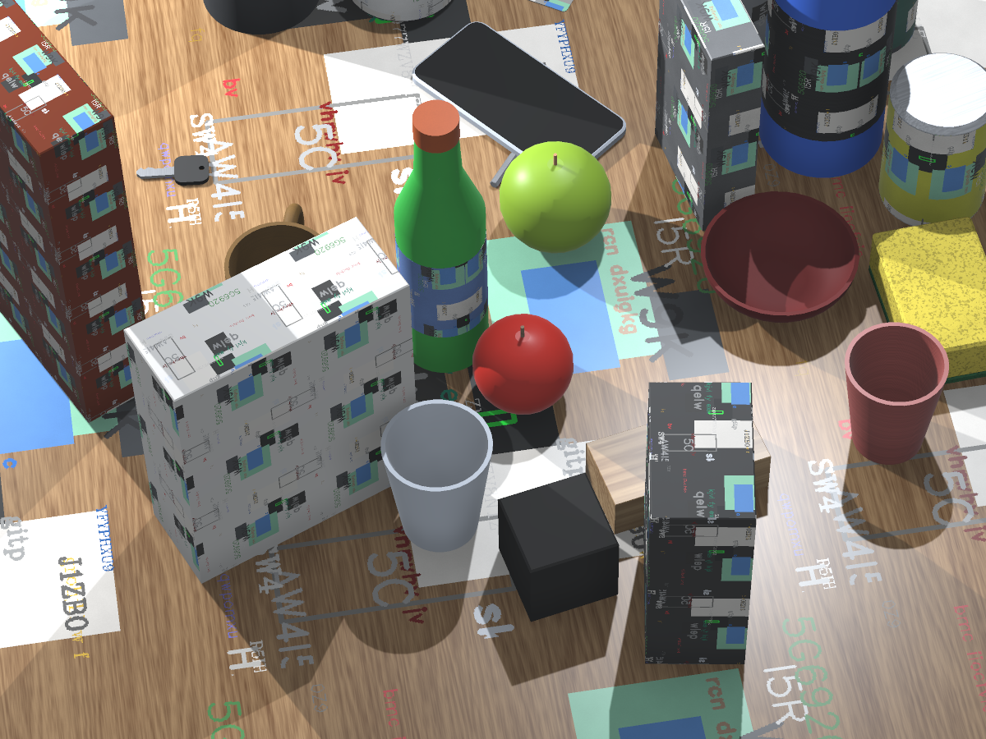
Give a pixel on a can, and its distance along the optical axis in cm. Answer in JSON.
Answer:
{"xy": [935, 139], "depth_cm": 236.3}

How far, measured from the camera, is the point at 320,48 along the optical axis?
2554mm

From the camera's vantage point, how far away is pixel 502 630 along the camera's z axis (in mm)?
2255

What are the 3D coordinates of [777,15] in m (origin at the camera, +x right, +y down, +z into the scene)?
(0.193, -0.240, 2.372)

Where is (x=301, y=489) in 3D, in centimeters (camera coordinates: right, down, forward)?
(-12.4, 7.8, 226.5)

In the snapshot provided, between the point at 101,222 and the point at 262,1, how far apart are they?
373mm

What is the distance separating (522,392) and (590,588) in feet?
0.484

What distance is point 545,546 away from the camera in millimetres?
2221

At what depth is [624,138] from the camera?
249.9 cm

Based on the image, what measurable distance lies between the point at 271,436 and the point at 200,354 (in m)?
0.092

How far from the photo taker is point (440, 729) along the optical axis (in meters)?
2.212

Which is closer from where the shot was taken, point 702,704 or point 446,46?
point 702,704

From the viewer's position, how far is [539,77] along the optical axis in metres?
2.523

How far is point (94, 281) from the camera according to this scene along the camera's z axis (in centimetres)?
225.2

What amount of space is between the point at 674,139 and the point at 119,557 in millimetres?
494

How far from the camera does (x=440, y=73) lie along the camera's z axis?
252.7cm

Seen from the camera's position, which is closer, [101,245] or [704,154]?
[101,245]
